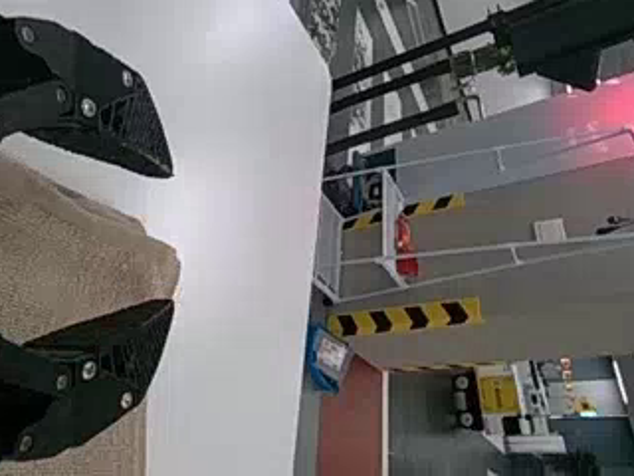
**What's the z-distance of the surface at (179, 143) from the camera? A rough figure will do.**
40cm.

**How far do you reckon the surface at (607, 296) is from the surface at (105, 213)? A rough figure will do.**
199cm.

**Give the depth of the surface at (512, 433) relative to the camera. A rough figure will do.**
446cm.

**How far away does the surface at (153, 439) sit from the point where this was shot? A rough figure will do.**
31cm.

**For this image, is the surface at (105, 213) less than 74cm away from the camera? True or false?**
True.

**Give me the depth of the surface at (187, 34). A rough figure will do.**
44cm.

